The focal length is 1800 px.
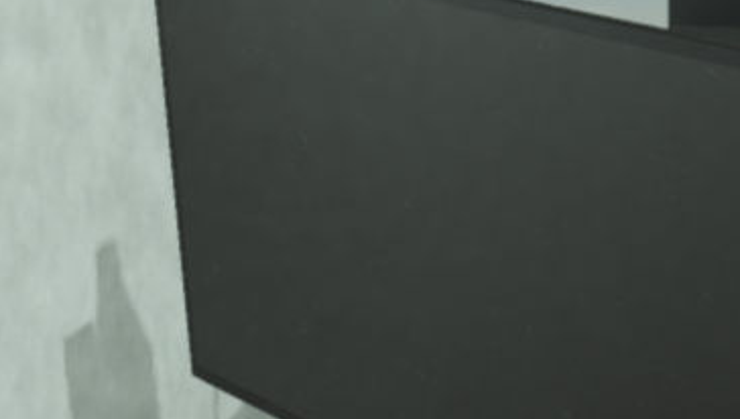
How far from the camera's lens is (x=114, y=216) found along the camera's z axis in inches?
66.47

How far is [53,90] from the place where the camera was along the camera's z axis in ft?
5.142

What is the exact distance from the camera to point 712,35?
8.952 ft

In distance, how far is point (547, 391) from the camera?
97.7 centimetres

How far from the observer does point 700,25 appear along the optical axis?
2.790 meters

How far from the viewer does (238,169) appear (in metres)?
1.166

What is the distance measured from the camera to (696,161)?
848 mm
